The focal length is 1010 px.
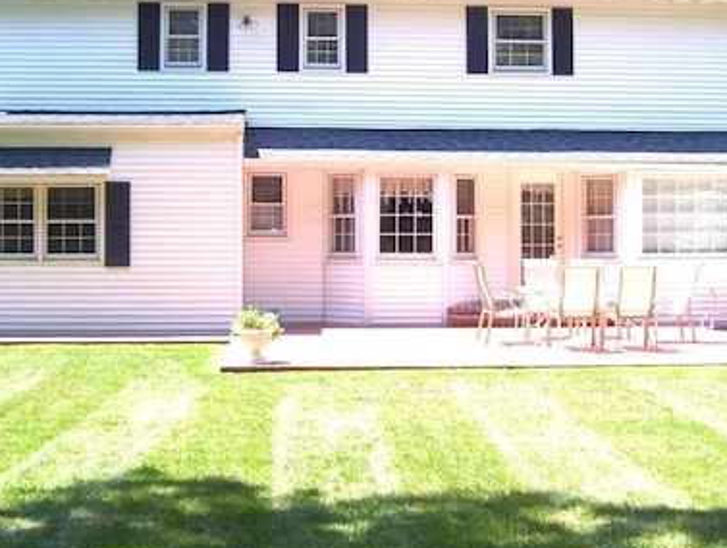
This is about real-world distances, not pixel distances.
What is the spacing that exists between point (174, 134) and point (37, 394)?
233 inches

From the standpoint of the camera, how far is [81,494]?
6321 millimetres

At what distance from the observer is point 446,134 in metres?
16.9

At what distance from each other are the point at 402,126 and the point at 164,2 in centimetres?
452

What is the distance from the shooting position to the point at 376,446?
7685 millimetres

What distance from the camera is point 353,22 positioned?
55.6ft

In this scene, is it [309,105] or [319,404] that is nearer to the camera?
[319,404]

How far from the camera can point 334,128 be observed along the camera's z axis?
670 inches

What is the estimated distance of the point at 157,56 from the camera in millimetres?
16891

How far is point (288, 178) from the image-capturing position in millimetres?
16636

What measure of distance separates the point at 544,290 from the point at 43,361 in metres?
6.18

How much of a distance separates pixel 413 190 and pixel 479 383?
611cm

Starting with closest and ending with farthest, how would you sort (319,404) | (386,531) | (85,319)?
(386,531) < (319,404) < (85,319)

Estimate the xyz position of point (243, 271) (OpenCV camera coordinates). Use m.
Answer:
(-1.97, -0.05, 16.72)

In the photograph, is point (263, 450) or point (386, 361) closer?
point (263, 450)

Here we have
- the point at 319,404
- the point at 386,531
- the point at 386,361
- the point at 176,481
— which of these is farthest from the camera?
the point at 386,361

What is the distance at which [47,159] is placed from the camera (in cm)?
1469

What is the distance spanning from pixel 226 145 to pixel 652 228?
6.95m

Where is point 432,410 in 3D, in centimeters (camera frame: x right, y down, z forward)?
(61, 119, 904)

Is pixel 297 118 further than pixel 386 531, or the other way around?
pixel 297 118

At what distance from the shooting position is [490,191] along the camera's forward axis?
16617mm

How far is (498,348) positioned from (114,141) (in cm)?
639

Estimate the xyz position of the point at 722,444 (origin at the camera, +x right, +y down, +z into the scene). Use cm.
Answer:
(269, 127, 770)
